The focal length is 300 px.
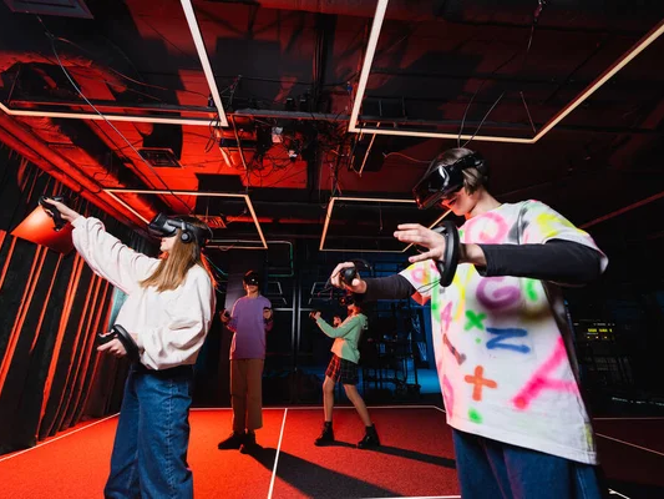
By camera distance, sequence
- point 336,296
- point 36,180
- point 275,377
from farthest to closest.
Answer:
point 275,377 → point 36,180 → point 336,296

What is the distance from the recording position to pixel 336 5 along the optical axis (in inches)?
81.8

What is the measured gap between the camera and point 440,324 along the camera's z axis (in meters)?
0.98

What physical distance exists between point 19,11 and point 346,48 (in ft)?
8.25

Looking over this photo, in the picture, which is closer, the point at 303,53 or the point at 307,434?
the point at 303,53

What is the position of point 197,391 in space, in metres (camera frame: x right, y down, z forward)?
(-3.03, 3.17, 6.56)

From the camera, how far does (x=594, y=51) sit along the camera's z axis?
289 cm

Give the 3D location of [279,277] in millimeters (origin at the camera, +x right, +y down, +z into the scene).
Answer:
(-1363, 722, 7579)

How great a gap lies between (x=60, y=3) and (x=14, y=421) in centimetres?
401

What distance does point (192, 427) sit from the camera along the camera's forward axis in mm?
3912

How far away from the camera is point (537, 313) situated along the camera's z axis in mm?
768

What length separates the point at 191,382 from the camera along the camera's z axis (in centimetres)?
152

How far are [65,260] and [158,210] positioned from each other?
167 cm

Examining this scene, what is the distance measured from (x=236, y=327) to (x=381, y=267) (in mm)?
8012

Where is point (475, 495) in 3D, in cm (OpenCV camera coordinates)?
(40, 68, 84)

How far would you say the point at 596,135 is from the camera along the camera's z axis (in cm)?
397

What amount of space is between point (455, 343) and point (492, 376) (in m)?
0.13

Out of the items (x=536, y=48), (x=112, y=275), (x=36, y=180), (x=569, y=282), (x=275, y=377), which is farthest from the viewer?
(x=275, y=377)

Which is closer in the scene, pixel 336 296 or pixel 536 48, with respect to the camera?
pixel 336 296

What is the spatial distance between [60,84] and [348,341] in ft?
12.7

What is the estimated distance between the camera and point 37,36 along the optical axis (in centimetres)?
227

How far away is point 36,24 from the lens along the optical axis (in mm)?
2264
